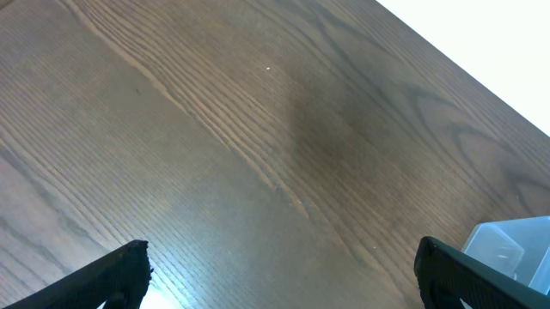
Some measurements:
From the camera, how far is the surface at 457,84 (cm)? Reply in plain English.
44.6 cm, roughly.

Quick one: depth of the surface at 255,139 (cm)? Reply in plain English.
38.5 cm, roughly.

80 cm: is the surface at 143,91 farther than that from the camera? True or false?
false

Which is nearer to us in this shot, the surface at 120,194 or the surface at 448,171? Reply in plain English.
The nearer one is the surface at 120,194.

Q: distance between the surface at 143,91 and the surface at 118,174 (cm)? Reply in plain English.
Straight line: 11.8 cm.

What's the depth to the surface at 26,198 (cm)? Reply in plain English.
Roughly 33.5 cm from the viewpoint.

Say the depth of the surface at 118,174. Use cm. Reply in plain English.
Approximately 35.4 cm.

